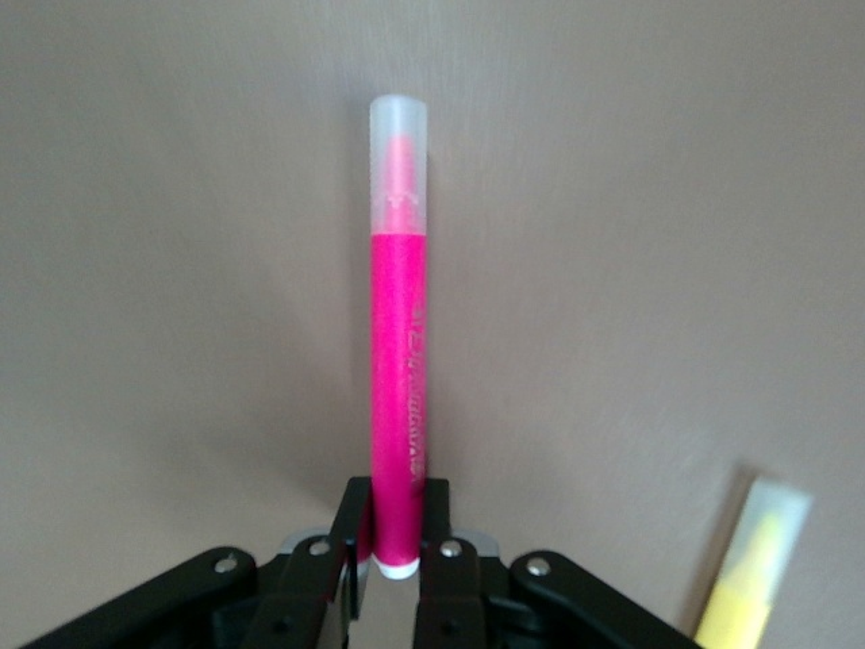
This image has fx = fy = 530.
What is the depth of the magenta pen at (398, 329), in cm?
14.4
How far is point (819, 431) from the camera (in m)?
0.16
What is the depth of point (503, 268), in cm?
16.0
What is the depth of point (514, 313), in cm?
16.1
